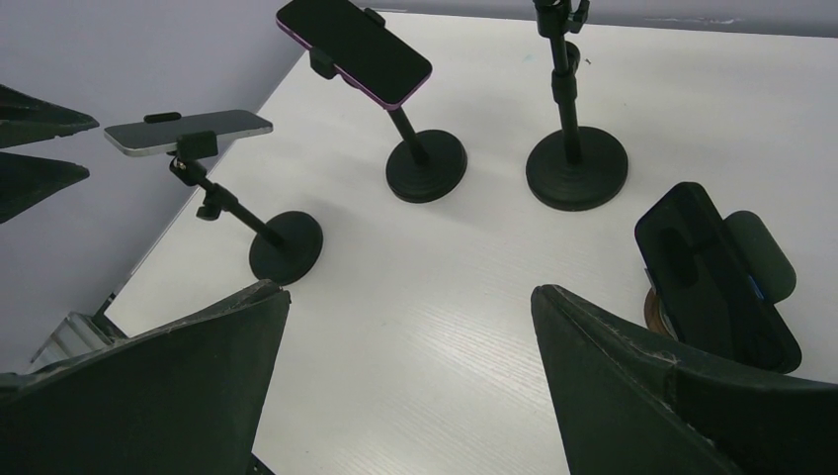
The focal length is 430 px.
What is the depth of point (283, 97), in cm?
77.8
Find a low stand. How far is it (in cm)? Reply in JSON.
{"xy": [287, 246], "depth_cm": 58.5}
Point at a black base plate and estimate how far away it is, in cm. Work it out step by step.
Location: (574, 187)
Edges: (526, 168), (627, 168)
Apparent size = 627 - 526 = 101 px
Actual size ≈ 10.9 cm
Distance = focal length × actual size / apparent size = 430 × 10.9 / 101 = 46.4 cm
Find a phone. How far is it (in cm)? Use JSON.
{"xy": [140, 139], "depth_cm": 37.7}
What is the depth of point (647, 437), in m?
0.077
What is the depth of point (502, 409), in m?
0.410
